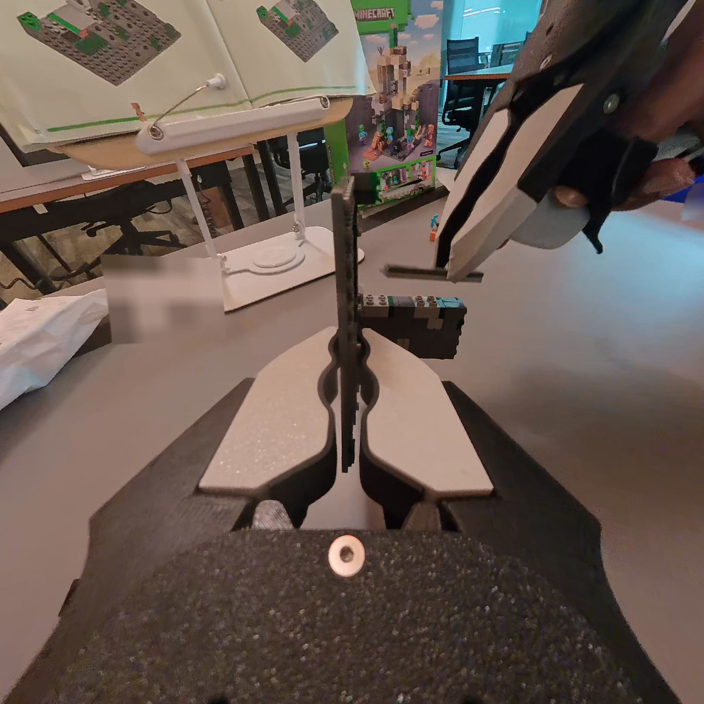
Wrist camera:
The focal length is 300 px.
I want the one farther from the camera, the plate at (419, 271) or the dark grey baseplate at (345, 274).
The plate
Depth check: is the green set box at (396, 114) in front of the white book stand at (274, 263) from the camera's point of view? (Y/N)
N
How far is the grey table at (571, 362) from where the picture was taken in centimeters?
Approximately 25.3 cm
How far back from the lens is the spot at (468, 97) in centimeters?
Approximately 296.5 cm
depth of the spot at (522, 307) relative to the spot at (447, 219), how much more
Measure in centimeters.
Approximately 13.3 cm
